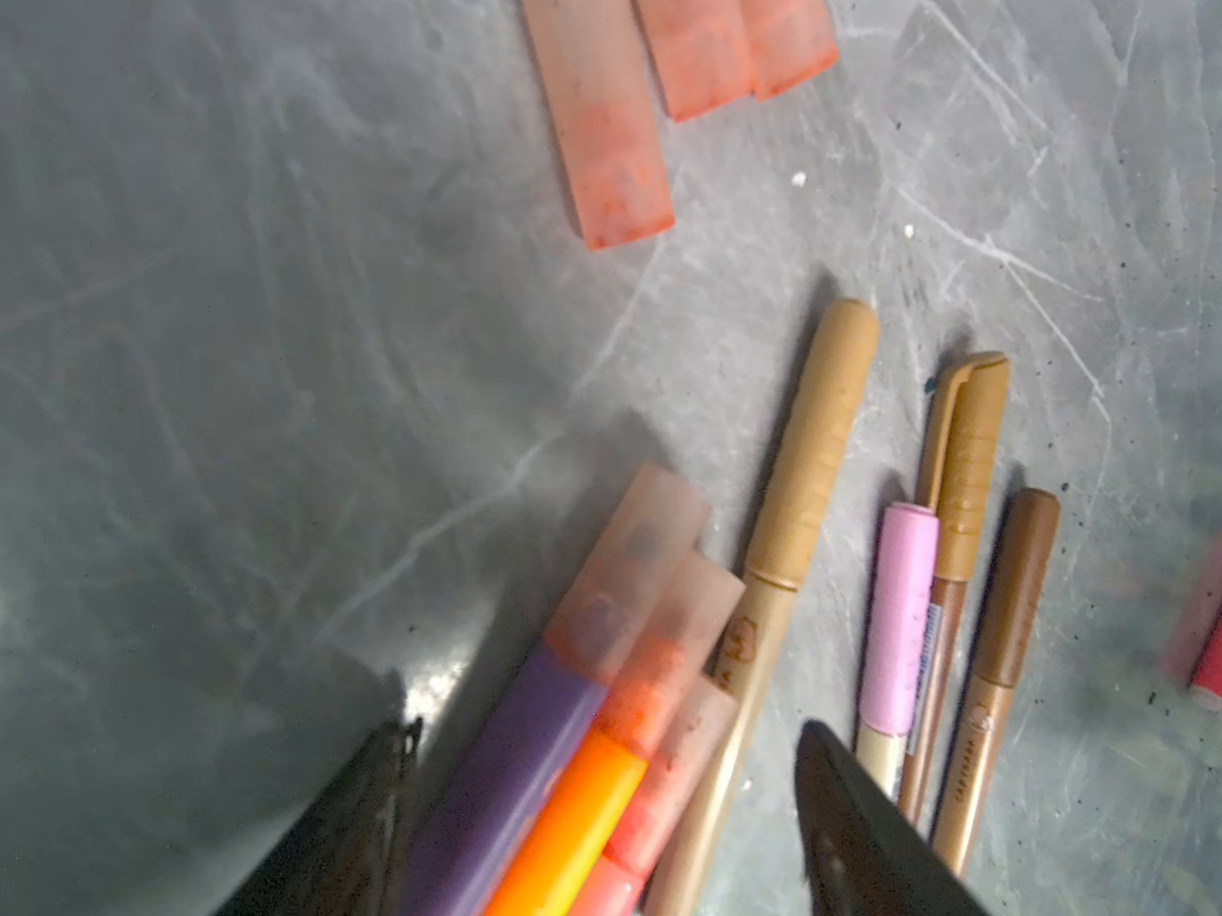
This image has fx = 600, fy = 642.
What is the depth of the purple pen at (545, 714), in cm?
10.1
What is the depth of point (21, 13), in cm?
6.5
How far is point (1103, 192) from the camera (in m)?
0.192
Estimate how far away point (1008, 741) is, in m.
0.222
